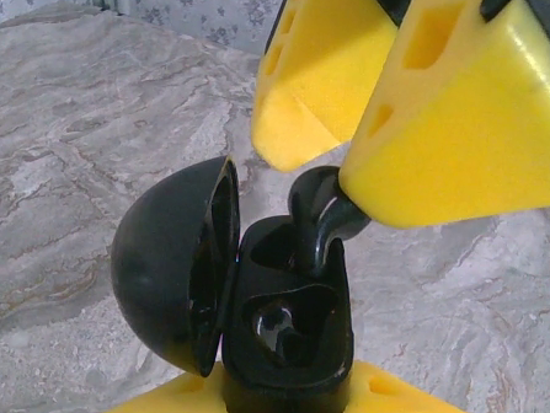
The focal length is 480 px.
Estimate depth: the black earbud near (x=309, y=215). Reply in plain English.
Approximately 3.4 in.

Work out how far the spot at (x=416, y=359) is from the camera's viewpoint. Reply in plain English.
It's roughly 12.6 in from the lens.

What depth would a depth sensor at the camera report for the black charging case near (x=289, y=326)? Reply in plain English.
Estimated at 3.2 in.

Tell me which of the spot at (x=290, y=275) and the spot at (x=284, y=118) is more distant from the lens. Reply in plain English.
The spot at (x=284, y=118) is the farther one.

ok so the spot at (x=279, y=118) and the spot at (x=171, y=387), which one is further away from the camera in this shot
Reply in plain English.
Looks like the spot at (x=279, y=118).

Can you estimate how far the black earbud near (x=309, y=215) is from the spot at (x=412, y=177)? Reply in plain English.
Estimated: 0.8 in.

